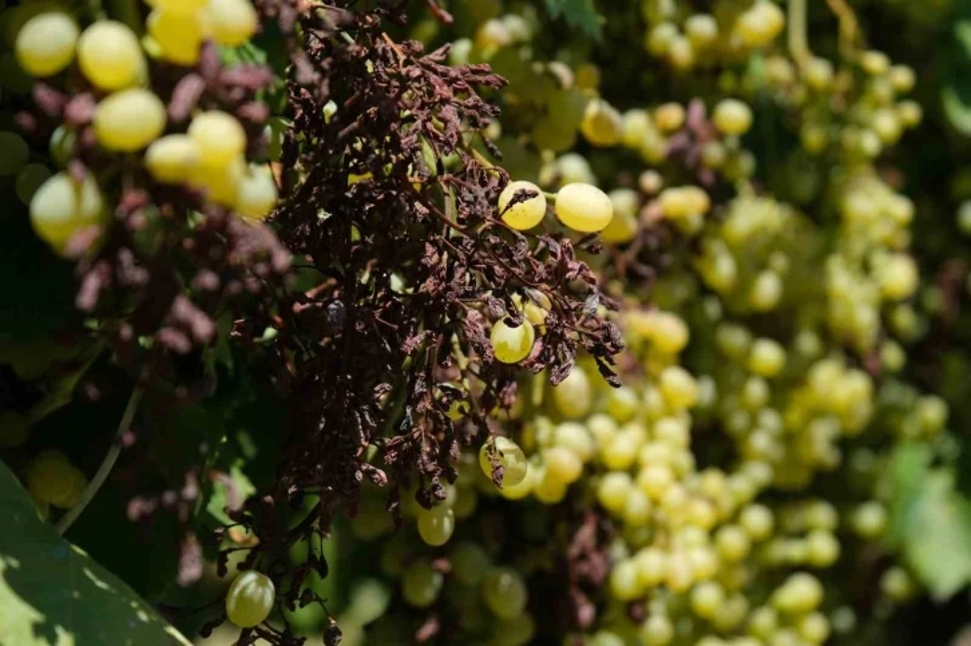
Q1. Please work out how wide the green grape @ 66,209 is. I need it in inches.
A1. 0.6 in

